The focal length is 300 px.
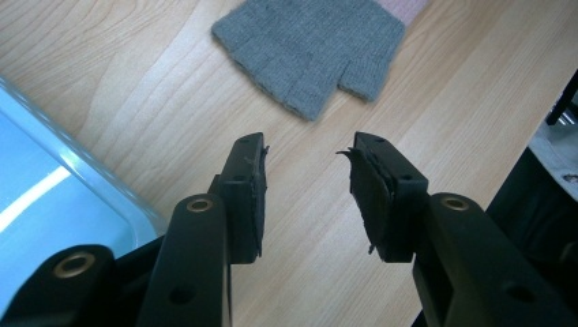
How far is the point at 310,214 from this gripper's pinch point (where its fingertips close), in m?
0.093

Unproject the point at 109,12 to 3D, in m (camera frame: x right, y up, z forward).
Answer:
(-0.116, 0.098, 0.190)

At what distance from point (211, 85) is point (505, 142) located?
226 millimetres

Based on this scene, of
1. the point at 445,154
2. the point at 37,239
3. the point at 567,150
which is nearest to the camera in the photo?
the point at 37,239

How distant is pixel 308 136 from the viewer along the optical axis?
0.201 meters

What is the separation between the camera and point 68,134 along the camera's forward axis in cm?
16.9

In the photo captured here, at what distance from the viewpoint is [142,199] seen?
17.4 centimetres

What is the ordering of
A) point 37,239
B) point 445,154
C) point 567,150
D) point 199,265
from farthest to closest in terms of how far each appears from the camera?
1. point 567,150
2. point 445,154
3. point 37,239
4. point 199,265

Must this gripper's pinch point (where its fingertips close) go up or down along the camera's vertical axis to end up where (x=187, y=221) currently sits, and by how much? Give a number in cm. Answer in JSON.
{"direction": "down", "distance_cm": 1.8}

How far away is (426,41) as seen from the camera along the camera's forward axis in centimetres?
23.2

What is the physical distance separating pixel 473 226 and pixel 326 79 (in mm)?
155

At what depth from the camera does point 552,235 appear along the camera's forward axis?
223 millimetres

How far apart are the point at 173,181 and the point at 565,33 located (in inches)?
13.70

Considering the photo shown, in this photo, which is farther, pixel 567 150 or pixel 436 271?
pixel 567 150

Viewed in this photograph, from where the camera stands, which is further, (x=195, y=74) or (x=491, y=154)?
(x=491, y=154)

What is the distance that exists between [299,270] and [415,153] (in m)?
0.117

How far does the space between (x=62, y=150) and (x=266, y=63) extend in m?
0.132

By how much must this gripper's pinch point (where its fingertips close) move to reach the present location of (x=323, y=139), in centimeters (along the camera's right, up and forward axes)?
(1.9, 1.2, 9.5)

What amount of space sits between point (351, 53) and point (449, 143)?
99mm

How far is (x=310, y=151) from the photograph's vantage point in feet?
0.654

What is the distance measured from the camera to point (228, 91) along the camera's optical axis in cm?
19.6

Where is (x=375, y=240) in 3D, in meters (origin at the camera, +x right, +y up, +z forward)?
(0.025, -0.023, 0.087)

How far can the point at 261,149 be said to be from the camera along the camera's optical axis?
0.102 m

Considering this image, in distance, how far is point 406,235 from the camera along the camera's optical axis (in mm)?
81

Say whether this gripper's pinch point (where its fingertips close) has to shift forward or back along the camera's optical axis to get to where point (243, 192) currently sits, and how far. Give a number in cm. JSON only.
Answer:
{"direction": "back", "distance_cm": 2.9}

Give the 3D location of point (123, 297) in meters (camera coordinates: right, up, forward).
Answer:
(-0.035, -0.028, 0.062)
